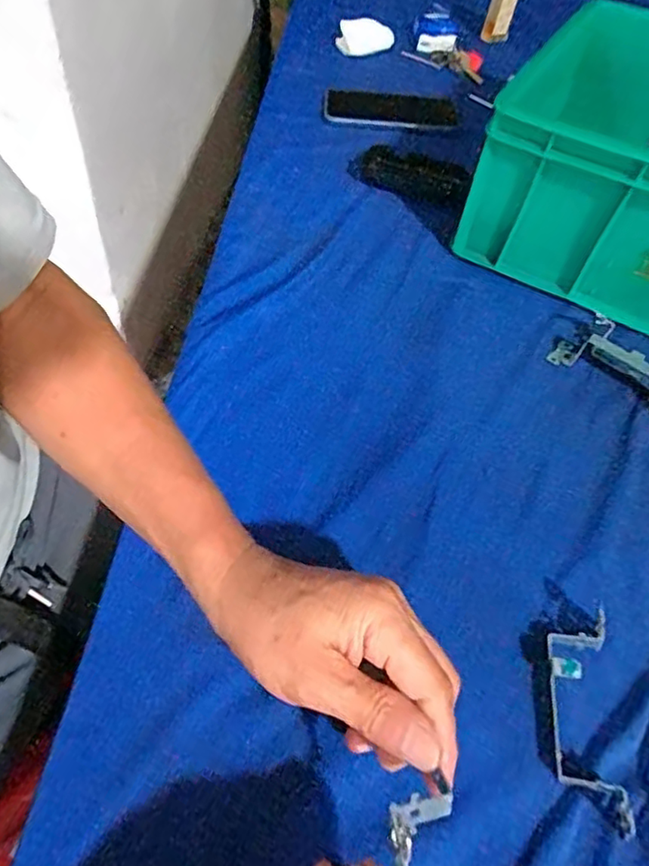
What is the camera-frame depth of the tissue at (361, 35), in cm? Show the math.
Edges: (334, 41), (394, 35)
Physical span across the view ≈ 8.3 cm
Span in pixels = √((394 − 334)² + (41 − 35)²) = 60 px
Focal length ≈ 580 px
Distance = focal length × physical span / span in pixels = 580 × 8.3 / 60 = 80.2 cm
